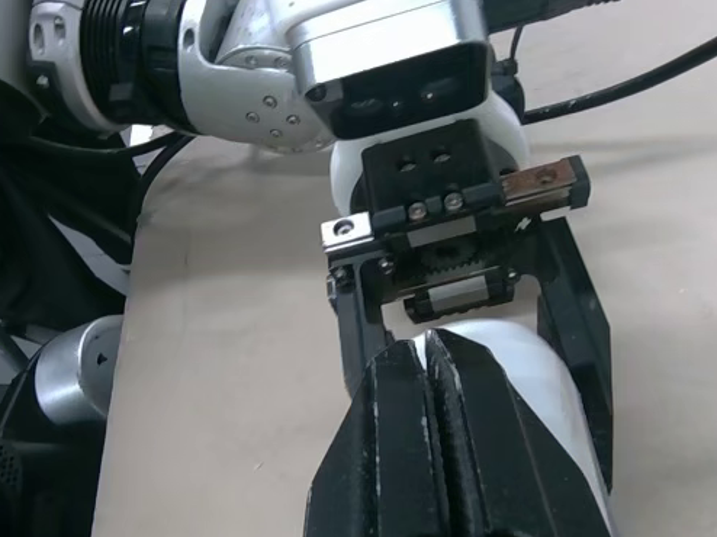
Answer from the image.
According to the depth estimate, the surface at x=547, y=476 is six centimetres from the camera.
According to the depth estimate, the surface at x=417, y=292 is seventeen centimetres from the camera.
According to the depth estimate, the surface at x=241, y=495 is twenty-two centimetres from the camera.
